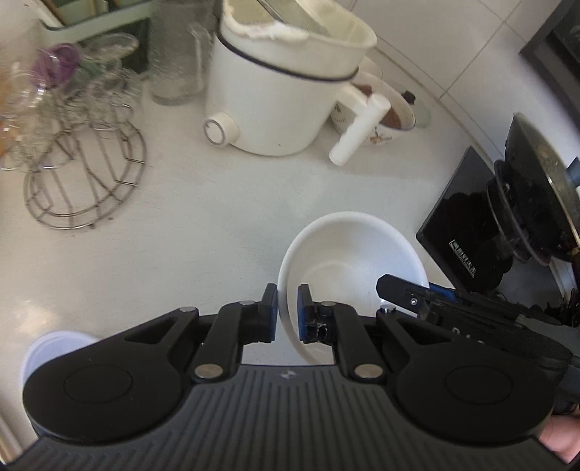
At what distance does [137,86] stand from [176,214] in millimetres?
152

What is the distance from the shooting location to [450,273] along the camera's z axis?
35.3 cm

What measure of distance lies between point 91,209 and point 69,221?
0.101ft

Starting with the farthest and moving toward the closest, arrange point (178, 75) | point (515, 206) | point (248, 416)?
point (515, 206)
point (178, 75)
point (248, 416)

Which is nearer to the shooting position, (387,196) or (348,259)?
(348,259)

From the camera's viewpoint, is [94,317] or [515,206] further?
[515,206]

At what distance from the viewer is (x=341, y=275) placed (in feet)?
0.682

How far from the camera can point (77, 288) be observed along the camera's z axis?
0.199m

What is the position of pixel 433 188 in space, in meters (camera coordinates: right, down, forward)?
(0.257, -0.072, 0.443)

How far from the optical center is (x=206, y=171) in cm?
30.4

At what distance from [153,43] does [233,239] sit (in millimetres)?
268

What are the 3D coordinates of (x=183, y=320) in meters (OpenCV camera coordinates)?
(-0.037, 0.032, 0.085)

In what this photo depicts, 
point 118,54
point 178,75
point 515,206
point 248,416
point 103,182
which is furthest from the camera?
point 515,206

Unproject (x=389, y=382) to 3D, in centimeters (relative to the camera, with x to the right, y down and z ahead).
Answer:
(2.5, 3.8, 5.7)

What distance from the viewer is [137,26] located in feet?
0.806

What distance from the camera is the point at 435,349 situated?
0.064 m

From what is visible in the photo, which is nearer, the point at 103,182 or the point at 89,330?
the point at 89,330

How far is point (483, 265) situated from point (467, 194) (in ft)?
0.513

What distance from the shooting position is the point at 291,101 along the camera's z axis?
0.258 m

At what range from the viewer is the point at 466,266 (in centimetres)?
36.9

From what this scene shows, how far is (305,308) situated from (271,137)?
0.239 m

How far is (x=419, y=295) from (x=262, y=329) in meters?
0.119

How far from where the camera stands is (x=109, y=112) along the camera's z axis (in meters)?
0.227
